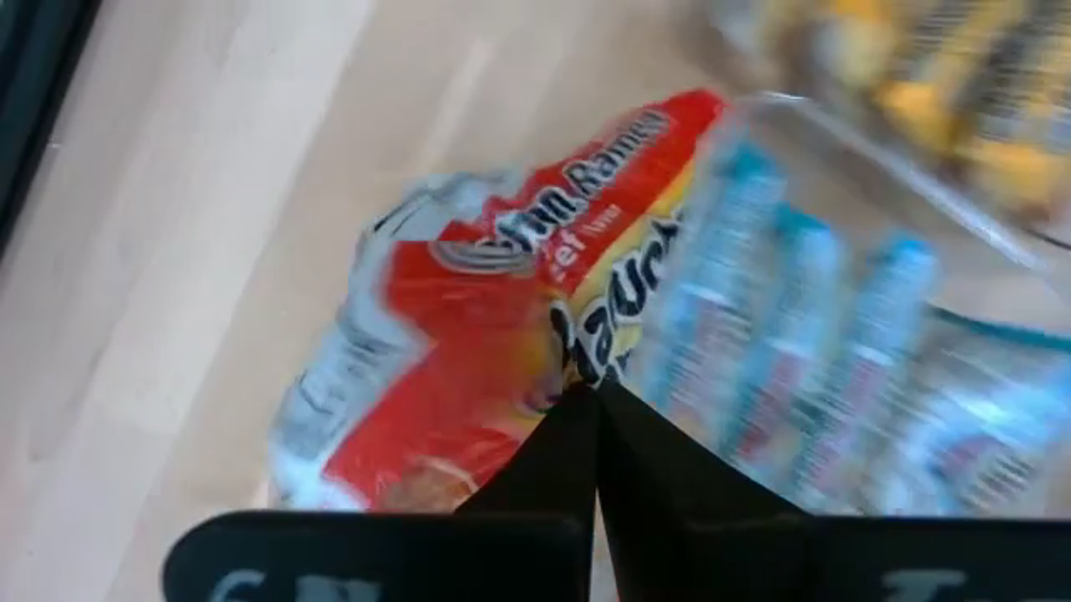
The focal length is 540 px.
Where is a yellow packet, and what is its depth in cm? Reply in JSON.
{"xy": [927, 94], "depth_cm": 23.5}
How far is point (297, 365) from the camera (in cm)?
28.6
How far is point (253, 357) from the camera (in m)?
0.280
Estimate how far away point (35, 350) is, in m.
0.261
